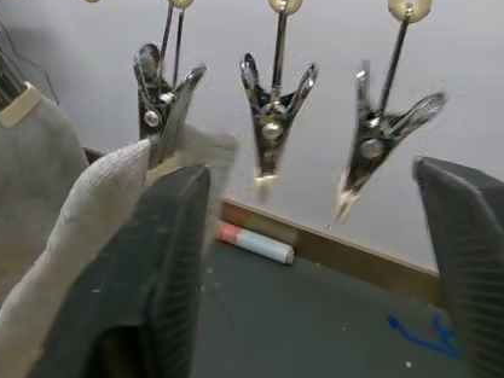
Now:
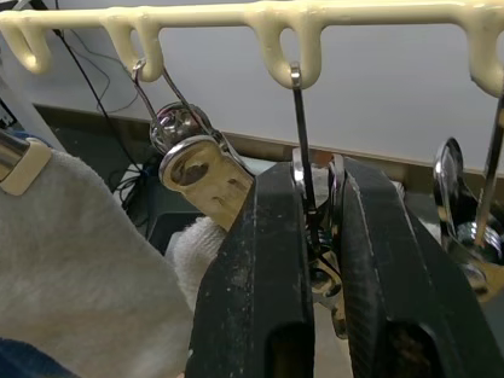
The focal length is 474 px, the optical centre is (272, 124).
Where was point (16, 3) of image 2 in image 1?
out of view
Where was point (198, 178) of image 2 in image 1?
moved
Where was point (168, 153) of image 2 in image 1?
moved
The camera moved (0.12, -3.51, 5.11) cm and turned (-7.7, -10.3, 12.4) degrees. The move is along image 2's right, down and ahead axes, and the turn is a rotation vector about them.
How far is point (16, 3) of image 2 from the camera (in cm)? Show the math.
Same point in image 1: out of view, so can't triangulate
Depth by eye ≈ 98.0 cm
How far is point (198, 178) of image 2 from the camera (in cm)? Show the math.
Same point in image 1: it moved, so can't triangulate
Depth by eye ≈ 13.0 cm
